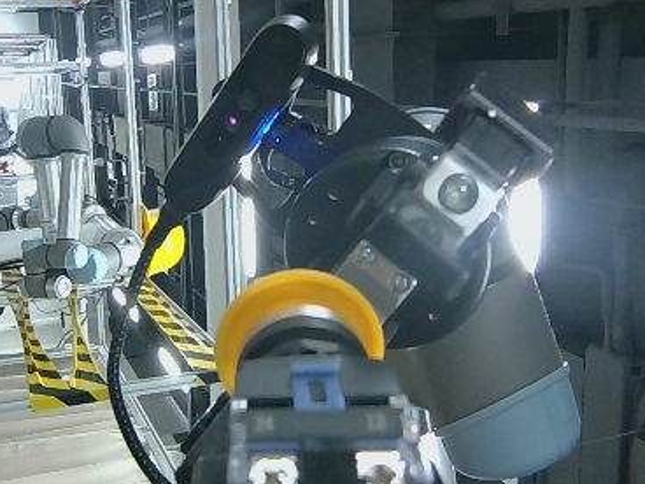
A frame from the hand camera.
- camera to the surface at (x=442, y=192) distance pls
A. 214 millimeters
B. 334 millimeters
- A. 214 millimeters
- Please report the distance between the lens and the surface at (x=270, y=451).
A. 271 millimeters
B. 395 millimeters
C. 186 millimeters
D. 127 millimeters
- D. 127 millimeters
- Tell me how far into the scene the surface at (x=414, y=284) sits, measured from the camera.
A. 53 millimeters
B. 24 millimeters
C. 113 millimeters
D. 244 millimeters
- D. 244 millimeters
